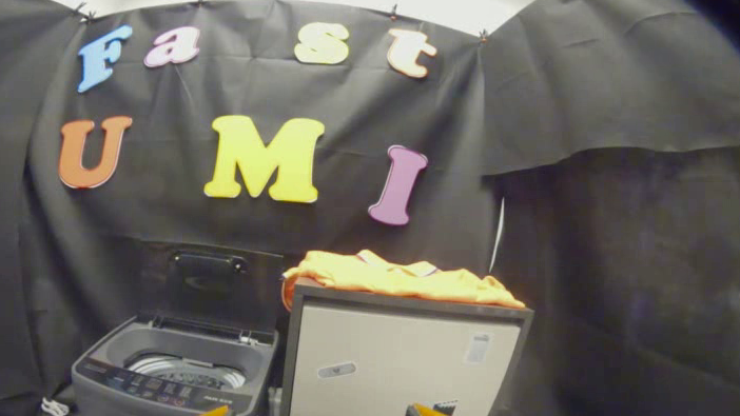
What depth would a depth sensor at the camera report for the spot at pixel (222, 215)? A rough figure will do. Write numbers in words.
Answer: Nine hundred eighty-seven millimetres
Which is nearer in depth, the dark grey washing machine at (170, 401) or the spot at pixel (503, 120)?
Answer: The dark grey washing machine at (170, 401)
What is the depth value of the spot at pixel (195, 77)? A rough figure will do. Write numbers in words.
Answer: Nine hundred sixty-four millimetres
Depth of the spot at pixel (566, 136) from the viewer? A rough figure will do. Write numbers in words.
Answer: Seven hundred thirty-three millimetres
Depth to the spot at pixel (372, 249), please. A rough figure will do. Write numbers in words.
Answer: One thousand eighty-one millimetres
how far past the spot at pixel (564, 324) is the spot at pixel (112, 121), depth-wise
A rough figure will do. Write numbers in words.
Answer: One hundred seventy millimetres
